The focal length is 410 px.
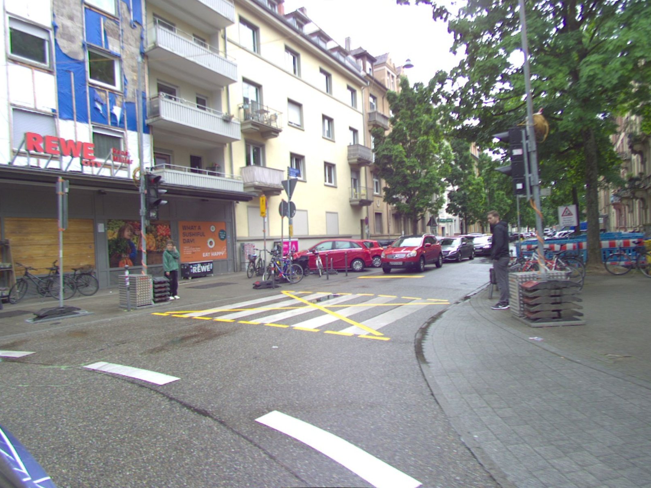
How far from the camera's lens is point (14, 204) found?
1237 cm

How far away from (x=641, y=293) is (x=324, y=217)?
67.3ft

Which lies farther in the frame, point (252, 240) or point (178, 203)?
point (252, 240)

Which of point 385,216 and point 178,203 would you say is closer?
point 178,203

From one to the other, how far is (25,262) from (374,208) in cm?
2632

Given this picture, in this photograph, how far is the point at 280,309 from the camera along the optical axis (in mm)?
9232

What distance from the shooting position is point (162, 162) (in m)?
18.7

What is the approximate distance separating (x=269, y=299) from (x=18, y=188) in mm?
8525

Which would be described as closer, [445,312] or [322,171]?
[445,312]

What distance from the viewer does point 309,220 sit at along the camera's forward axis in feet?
86.1

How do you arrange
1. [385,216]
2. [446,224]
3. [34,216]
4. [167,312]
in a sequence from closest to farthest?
[167,312]
[34,216]
[385,216]
[446,224]

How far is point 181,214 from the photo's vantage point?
1758 cm

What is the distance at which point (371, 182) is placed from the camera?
114 ft

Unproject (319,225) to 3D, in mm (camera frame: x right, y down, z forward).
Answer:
(-393, -1237, 27350)

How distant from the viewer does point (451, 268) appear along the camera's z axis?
64.5 feet

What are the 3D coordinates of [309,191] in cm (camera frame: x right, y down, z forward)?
(-105, -331, 2638)

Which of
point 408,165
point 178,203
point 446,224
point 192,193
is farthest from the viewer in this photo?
point 446,224

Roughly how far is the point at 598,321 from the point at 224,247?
16217 mm

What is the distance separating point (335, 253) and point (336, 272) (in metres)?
1.44

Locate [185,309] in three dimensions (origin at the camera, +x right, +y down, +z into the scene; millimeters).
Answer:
(-3389, 1538, 9904)

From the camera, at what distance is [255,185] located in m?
20.5

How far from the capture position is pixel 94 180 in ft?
41.3

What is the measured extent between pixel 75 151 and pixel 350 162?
70.2ft
